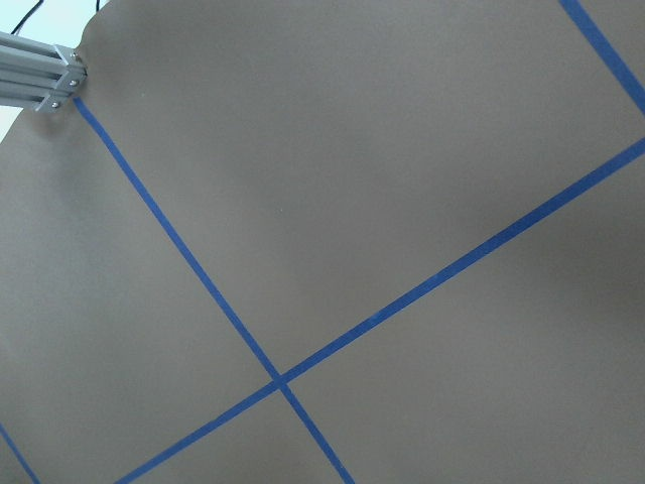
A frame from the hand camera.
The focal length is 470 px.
Operator: Is point column 108, row 205 further away from the camera than point column 591, row 48?
Robot: Yes
